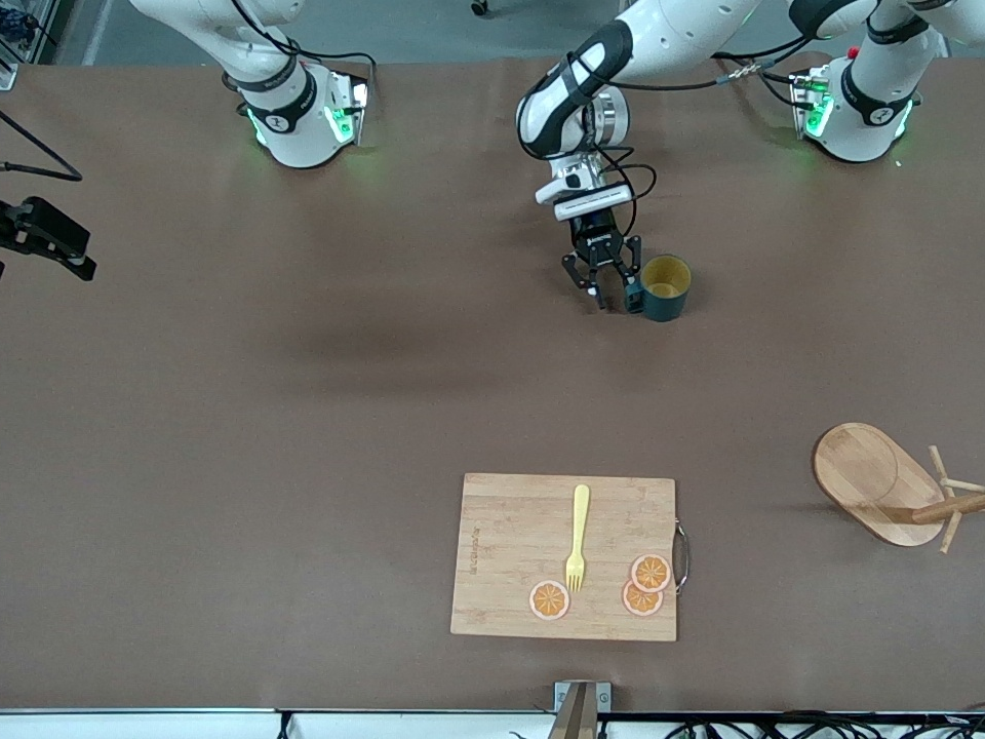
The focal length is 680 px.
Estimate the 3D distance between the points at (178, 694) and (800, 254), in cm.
120.3
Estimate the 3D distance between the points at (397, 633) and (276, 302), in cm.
60.6
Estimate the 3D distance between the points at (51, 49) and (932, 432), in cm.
309.2
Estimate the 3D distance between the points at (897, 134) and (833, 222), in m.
0.231
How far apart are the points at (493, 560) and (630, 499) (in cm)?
22.8
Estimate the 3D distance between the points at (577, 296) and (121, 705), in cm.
92.0
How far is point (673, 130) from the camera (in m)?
1.298
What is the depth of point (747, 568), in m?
1.021
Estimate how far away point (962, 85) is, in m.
1.336
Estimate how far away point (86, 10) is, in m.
2.492
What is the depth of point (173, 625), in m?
1.005
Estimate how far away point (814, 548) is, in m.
1.026
